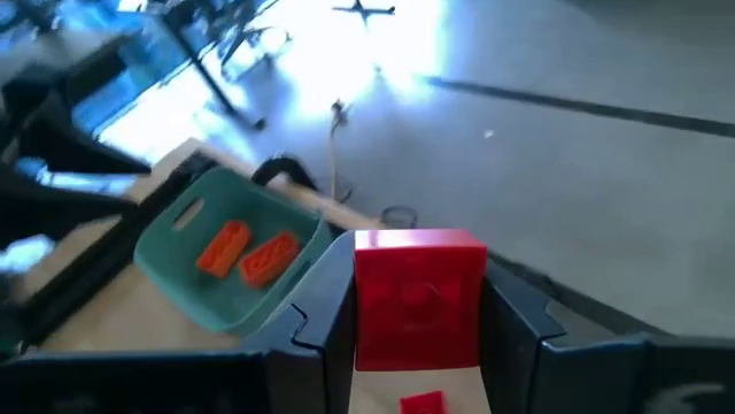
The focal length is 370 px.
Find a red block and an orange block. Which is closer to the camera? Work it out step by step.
Red block: pixel (419, 266), depth ≈ 8.3 cm
Orange block: pixel (218, 258), depth ≈ 42.2 cm
Compare the depths: 8.3 < 42.2
Answer: red block
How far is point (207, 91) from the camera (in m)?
2.551
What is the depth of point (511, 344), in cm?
7.0
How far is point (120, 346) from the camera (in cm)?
42.1
